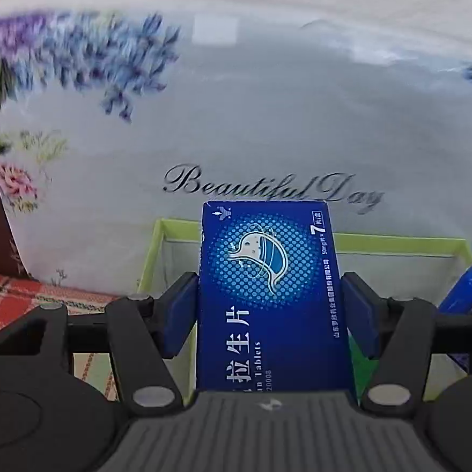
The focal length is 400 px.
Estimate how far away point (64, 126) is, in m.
0.266
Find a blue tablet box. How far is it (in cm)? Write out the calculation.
Pixel: (271, 312)
Opposite edges: (198, 297), (341, 297)
Size in pixels = 341 - 198 = 143 px
Physical size ~ 4.9 cm
Distance = focal length * physical size / size in pixels = 400 * 4.9 / 143 = 13.7 cm
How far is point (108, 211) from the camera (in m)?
0.307
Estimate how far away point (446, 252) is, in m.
0.340
